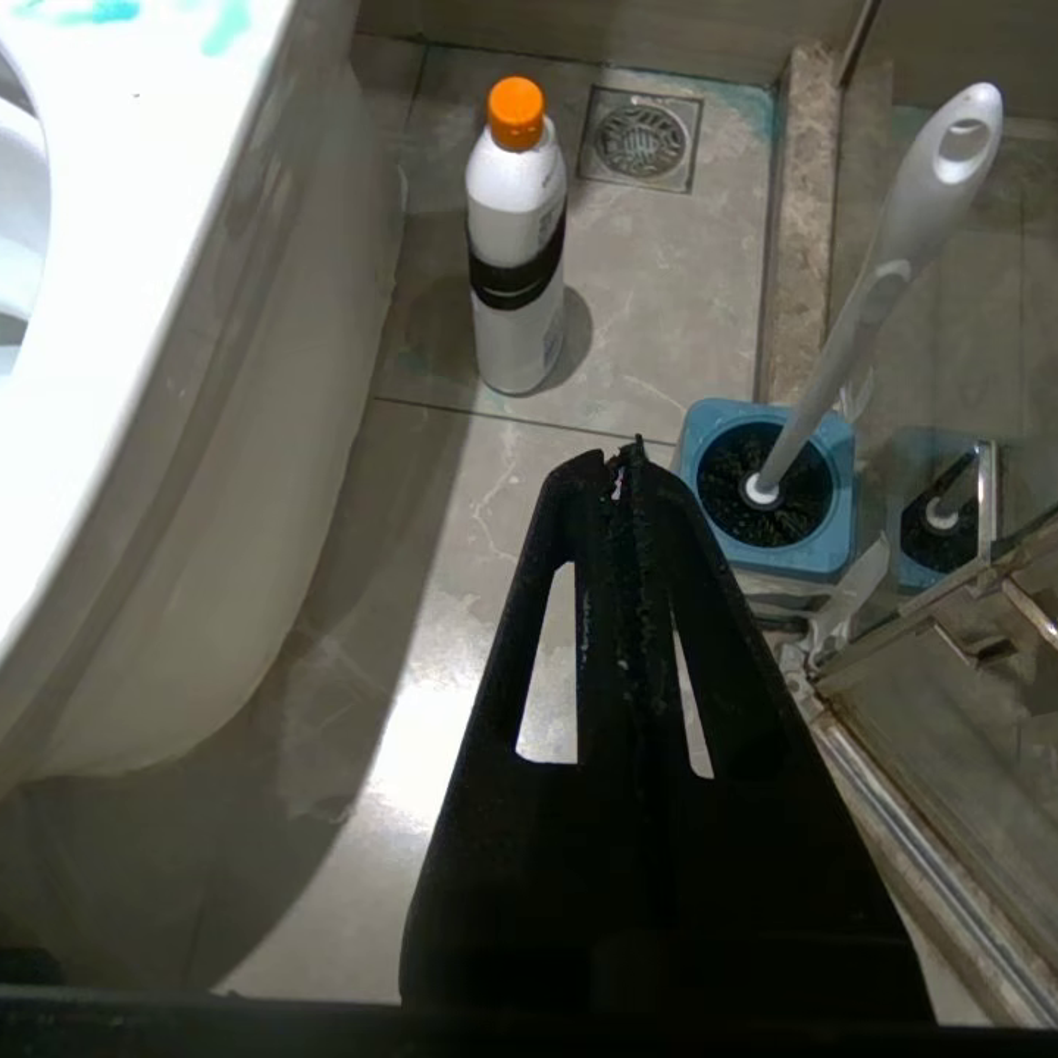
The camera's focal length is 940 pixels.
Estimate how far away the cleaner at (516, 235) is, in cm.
59.8
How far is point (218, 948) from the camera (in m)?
0.624
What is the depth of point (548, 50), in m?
0.876
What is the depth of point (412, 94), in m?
0.847
